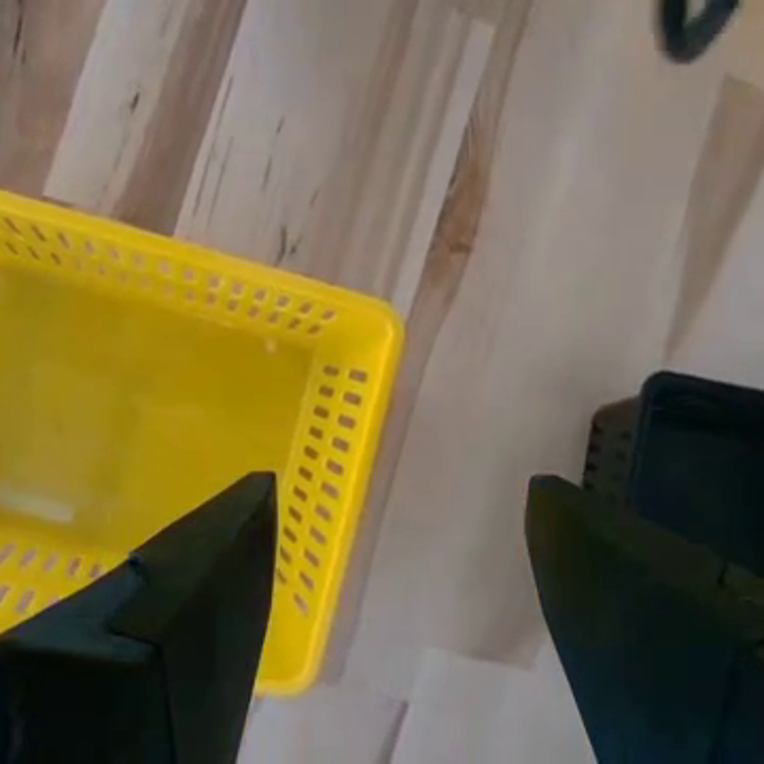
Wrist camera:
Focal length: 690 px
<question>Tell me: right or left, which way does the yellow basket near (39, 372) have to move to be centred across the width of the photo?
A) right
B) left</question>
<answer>A) right</answer>
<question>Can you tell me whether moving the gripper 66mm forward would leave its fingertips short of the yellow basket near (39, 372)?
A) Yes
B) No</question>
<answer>A) Yes</answer>
